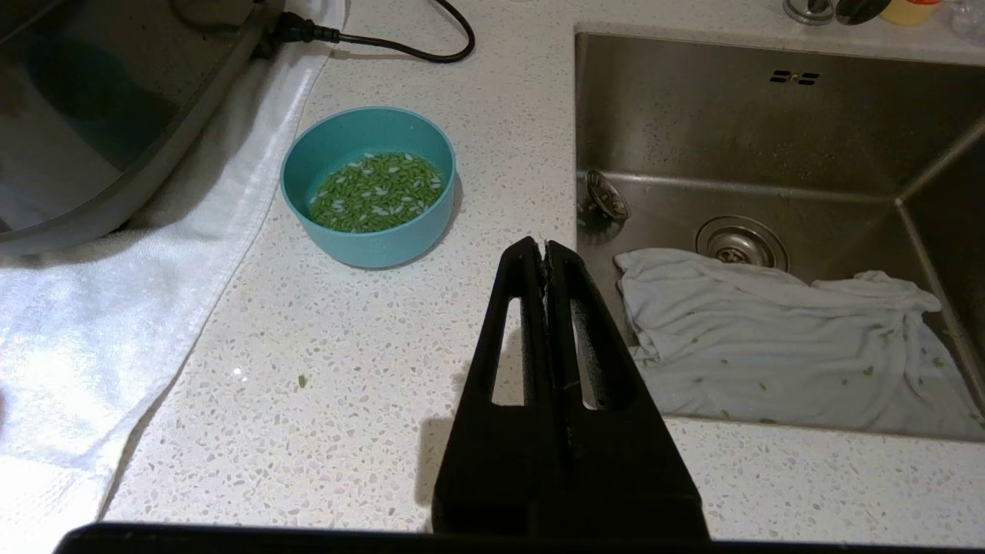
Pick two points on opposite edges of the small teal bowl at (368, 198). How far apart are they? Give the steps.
True size ≈ 11.4 cm
Opposite edges: (368, 107), (368, 268)
Size in the image = 268 - 107 = 161 px
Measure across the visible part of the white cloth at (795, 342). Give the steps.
True size ≈ 36.5 cm
Opposite edges: (633, 328), (951, 357)
Size in the image = √((951 - 633)² + (357 - 328)²) = 319 px
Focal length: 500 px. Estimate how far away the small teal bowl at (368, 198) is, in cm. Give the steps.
Depth = focal length × true size / size in the image = 500 × 11.4 / 161 = 35.4 cm
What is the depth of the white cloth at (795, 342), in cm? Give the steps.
Depth = focal length × true size / size in the image = 500 × 36.5 / 319 = 57.2 cm
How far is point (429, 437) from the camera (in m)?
0.29
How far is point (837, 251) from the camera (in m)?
0.62
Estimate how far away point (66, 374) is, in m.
0.30
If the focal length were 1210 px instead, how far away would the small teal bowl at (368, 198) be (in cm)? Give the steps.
Depth = focal length × true size / size in the image = 1210 × 11.4 / 161 = 85.7 cm
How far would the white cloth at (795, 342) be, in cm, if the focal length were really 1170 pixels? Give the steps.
Depth = focal length × true size / size in the image = 1170 × 36.5 / 319 = 133.9 cm
